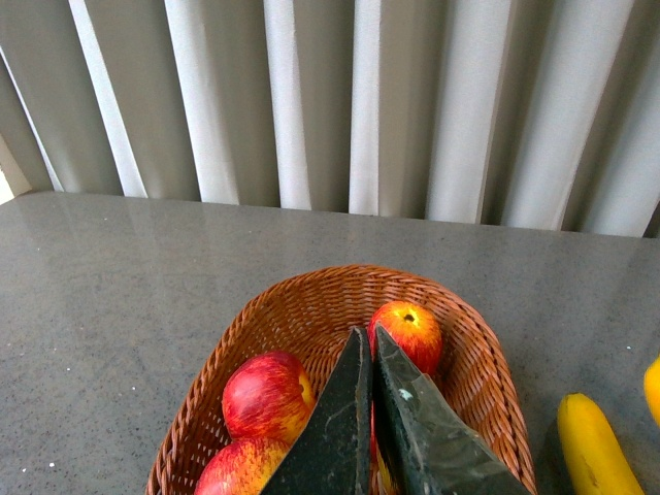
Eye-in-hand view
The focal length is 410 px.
**Question:** Depth to pixel x=405, y=409, please.
**Answer:** approx. 7.1 centimeters

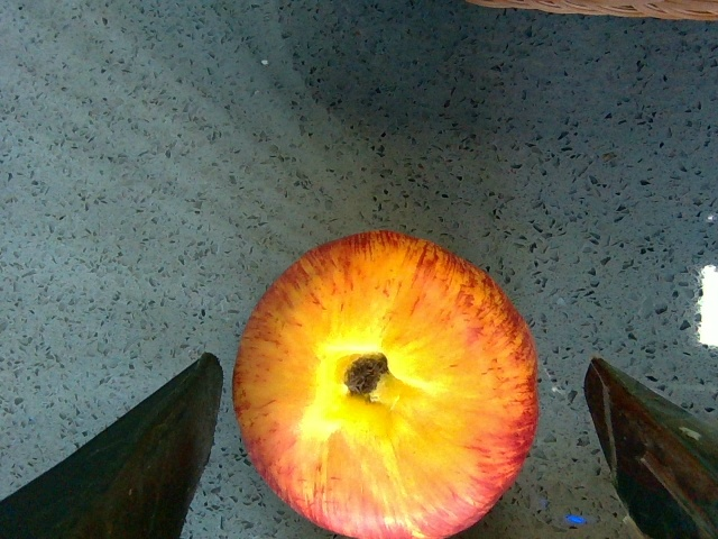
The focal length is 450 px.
**Question:** Depth to pixel x=281, y=283, please.
**Answer:** approx. 9.4 centimeters

